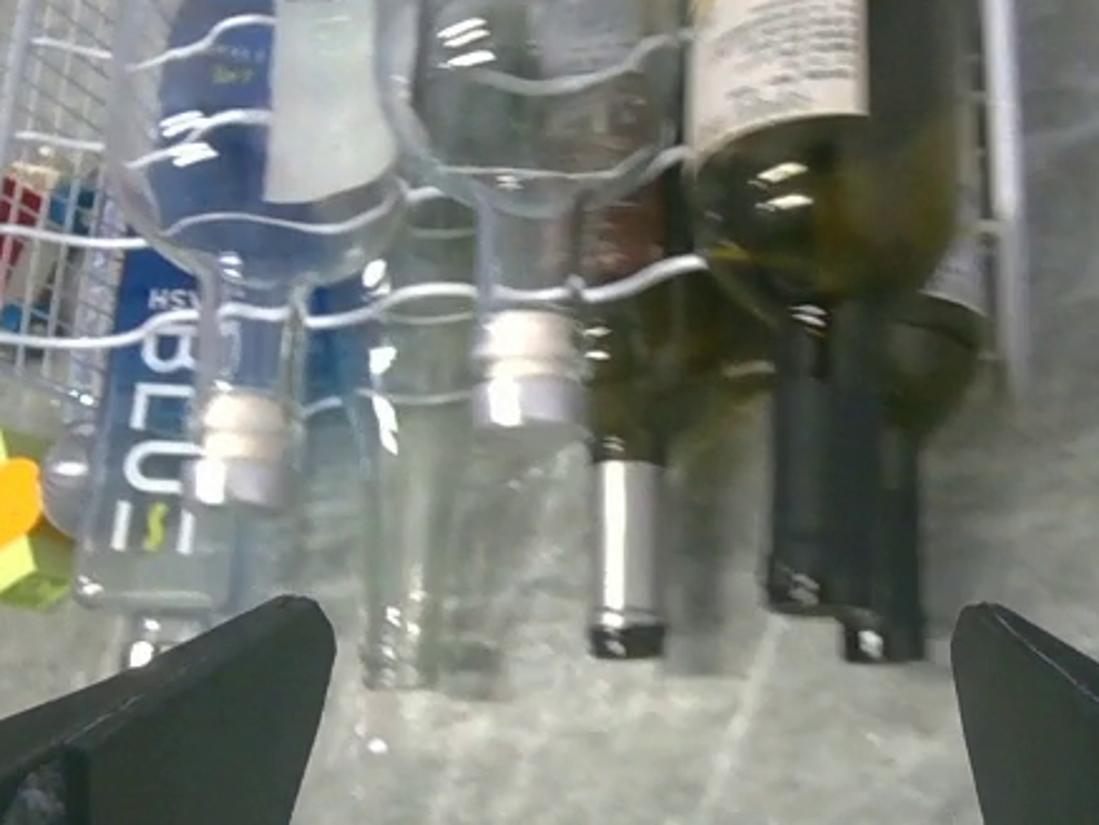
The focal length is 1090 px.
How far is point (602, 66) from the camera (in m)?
0.323
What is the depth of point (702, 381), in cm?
39.6
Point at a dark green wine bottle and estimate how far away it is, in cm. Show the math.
Location: (828, 89)
Edges: (700, 250), (944, 250)
Apparent span = 944 − 700 = 244 px
True span ≈ 6.4 cm
Depth = focal length × true span ÷ apparent span = 1090 × 6.4 ÷ 244 = 28.6 cm
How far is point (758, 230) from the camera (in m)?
0.280
